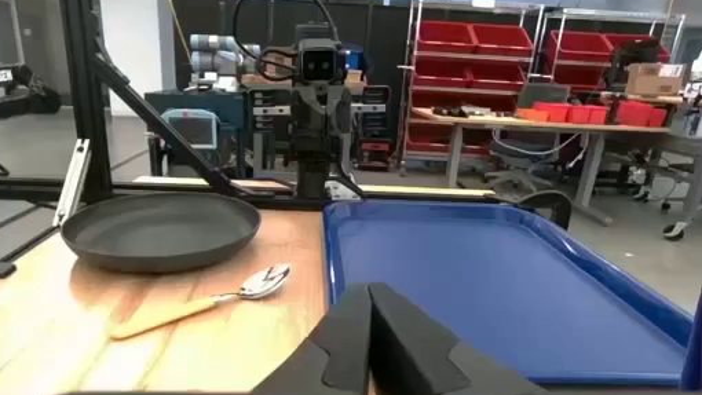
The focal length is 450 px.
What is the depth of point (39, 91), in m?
0.73
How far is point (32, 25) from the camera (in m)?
4.70
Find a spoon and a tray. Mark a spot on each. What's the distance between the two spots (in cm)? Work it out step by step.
Spoon: pixel (262, 284), depth ≈ 47.9 cm
Tray: pixel (534, 302), depth ≈ 50.3 cm
Offset across the image ≈ 30.6 cm
Depth offset = 50.3 - 47.9 = 2.4 cm
Total distance = √(offset across the image² + depth offset²) = √(30.6² + 2.4²) = 30.7 cm
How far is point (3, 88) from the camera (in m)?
0.73
